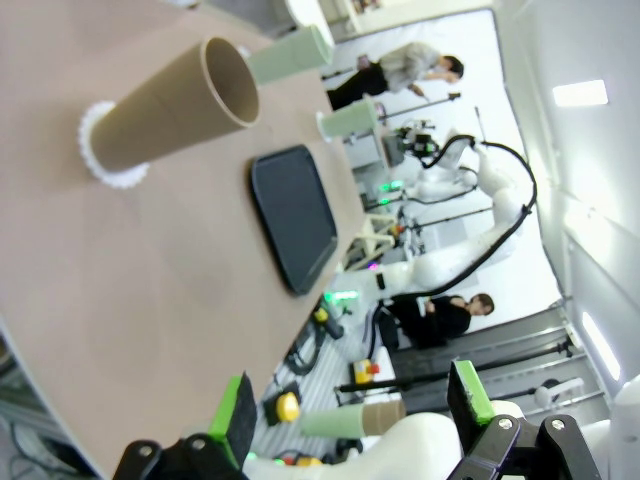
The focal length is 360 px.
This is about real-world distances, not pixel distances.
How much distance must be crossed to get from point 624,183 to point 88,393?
11.183 ft

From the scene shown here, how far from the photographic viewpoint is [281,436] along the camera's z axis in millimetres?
762

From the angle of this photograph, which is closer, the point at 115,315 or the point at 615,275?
the point at 115,315

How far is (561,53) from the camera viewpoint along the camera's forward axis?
2457mm

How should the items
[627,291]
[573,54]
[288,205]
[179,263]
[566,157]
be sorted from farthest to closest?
[566,157] > [627,291] > [573,54] > [288,205] > [179,263]

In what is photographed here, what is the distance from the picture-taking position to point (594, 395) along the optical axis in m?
2.77

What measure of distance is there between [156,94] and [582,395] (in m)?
4.20

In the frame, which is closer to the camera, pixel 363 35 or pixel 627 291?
pixel 627 291

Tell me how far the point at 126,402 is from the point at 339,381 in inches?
36.32

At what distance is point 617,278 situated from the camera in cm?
262.7

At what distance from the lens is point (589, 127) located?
249.9 cm

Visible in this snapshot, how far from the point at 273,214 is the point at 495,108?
3.54 meters

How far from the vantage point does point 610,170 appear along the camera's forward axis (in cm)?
237.7

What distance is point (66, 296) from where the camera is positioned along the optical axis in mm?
252

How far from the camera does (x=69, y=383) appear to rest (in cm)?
23.3

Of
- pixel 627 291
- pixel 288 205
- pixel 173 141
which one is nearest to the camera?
pixel 173 141

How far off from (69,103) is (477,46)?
383.6cm

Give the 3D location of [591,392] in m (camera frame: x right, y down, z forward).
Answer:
(2.840, 1.540, 2.829)

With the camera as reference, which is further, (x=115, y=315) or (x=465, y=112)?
(x=465, y=112)

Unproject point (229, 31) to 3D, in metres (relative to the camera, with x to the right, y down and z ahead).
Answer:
(-0.180, -0.422, 0.617)

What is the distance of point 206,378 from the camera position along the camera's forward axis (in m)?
0.40

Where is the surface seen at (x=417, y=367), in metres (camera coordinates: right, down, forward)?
(1.064, 1.338, 3.752)

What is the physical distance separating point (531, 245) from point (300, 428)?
382.3cm
